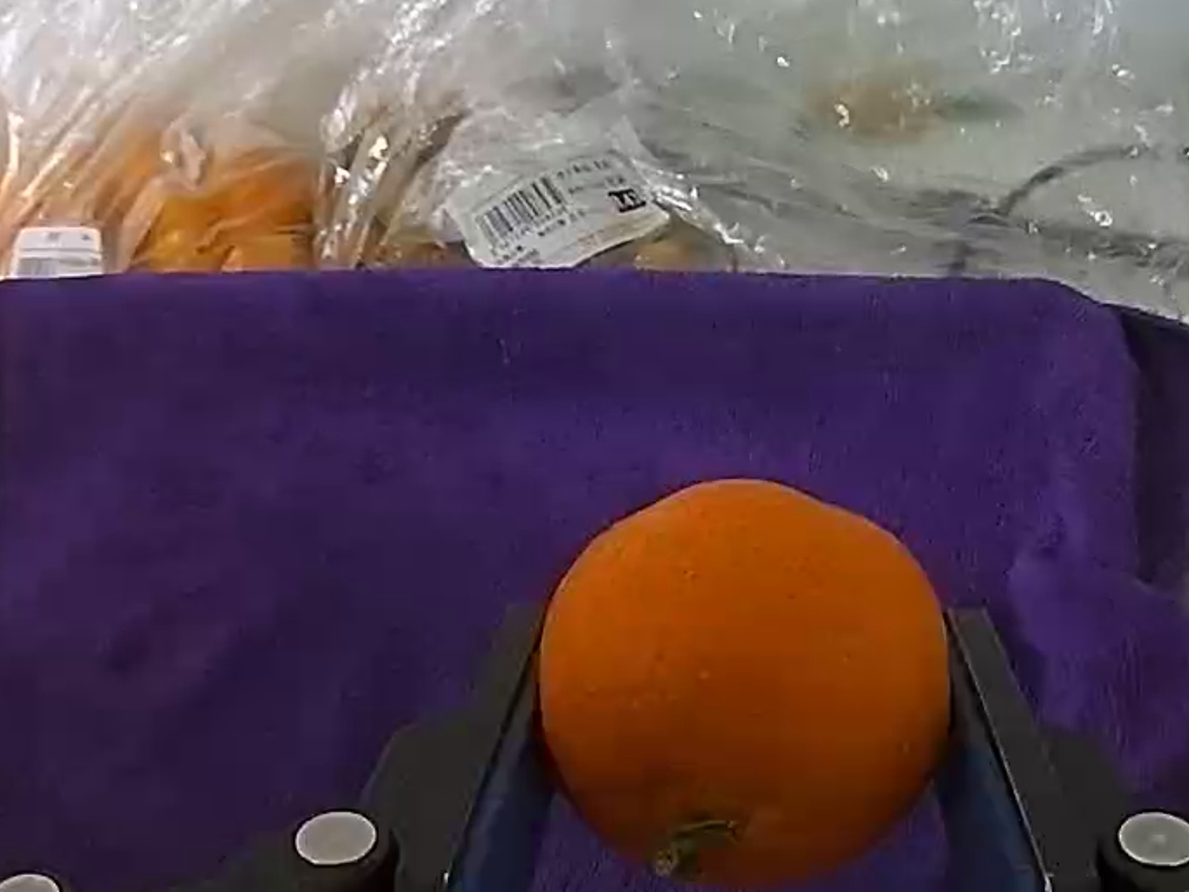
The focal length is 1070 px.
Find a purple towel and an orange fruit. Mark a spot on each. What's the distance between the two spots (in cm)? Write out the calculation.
Purple towel: pixel (162, 542), depth ≈ 24.3 cm
Orange fruit: pixel (740, 674), depth ≈ 9.0 cm
Gap across the image ≈ 15.1 cm
Depth gap = 24.3 - 9.0 = 15.3 cm
Total distance = √(gap across the image² + depth gap²) = √(15.1² + 15.3²) = 21.5 cm
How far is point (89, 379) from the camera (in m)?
0.27
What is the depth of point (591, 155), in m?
0.28
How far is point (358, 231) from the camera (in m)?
0.28
